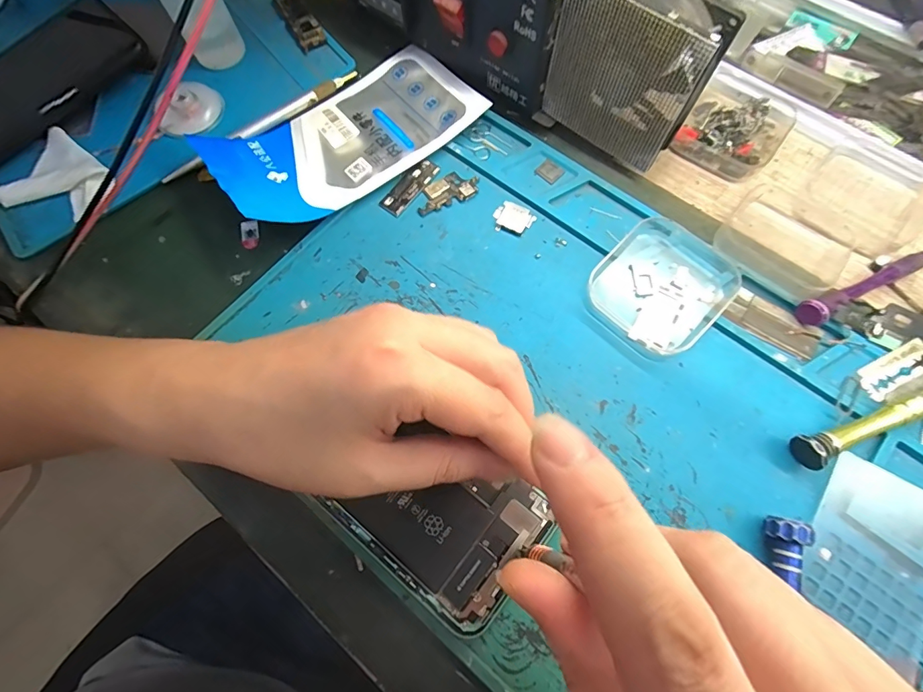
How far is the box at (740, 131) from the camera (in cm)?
27.3
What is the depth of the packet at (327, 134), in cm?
27.1
